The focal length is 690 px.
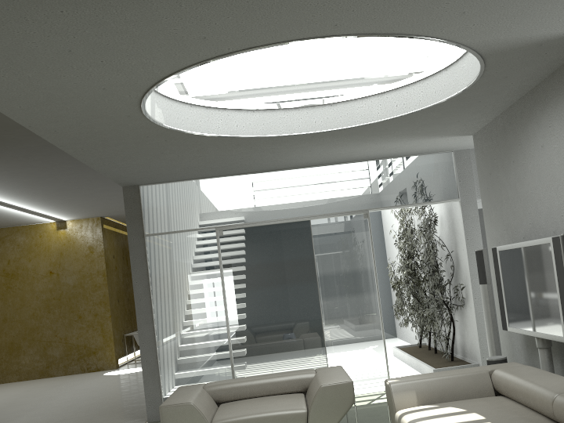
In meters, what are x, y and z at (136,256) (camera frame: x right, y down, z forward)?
(-1.66, 0.52, 8.06)

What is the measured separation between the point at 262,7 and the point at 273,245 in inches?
190

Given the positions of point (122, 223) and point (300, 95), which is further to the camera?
point (122, 223)

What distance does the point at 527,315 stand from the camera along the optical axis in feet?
18.4

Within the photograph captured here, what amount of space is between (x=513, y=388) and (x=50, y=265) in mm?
12614

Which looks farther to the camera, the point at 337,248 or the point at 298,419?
the point at 337,248

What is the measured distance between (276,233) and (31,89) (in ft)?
13.6

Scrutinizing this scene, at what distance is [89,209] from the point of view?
1403 centimetres

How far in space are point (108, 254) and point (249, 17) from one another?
501 inches

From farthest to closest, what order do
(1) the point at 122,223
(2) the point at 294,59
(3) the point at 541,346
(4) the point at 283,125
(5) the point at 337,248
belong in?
(1) the point at 122,223 > (5) the point at 337,248 > (4) the point at 283,125 > (3) the point at 541,346 > (2) the point at 294,59

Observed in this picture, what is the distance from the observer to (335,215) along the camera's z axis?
805cm

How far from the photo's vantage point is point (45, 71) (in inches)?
158

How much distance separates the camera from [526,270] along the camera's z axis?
552cm

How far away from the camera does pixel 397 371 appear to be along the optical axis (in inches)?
365

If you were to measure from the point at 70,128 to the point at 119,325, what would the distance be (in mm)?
11092

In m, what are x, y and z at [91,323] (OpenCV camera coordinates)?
(-4.07, 2.40, 15.06)

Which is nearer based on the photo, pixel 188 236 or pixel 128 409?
pixel 188 236

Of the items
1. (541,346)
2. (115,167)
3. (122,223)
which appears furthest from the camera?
(122,223)

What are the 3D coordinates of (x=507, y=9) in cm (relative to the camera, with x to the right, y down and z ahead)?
(123, -110, 378)

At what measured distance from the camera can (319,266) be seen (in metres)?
8.02

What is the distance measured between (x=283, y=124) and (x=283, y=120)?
0.12 ft

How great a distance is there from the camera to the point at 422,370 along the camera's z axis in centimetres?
870

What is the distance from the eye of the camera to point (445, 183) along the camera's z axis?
8.16 m
